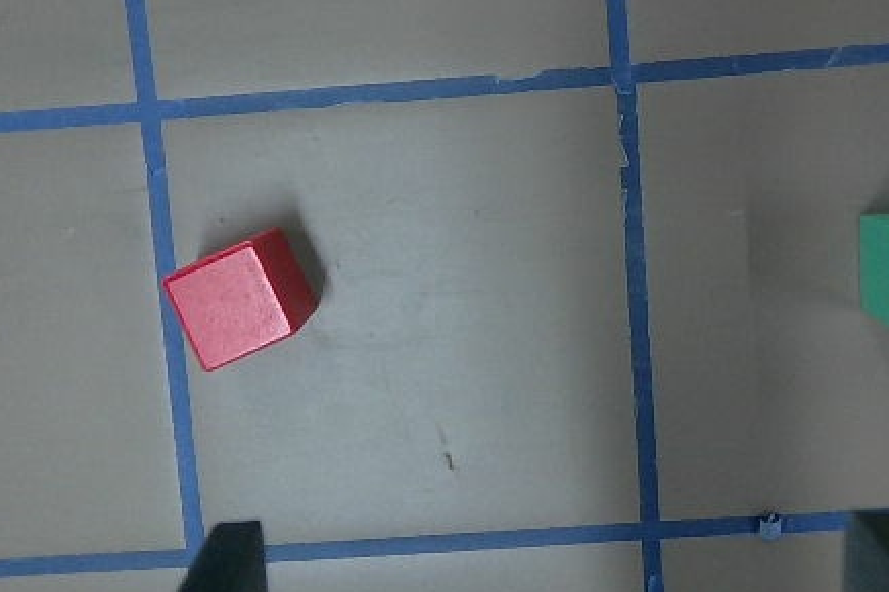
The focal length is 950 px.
(1) Suppose the red block at (240,297) gets flicked horizontally so it leaves the picture as soon as possible. Does it go left or right?
Solution: Left
(2) In a left-right mirrored copy of this photo, which side shows the red block at (240,297), right or left?
Solution: Right
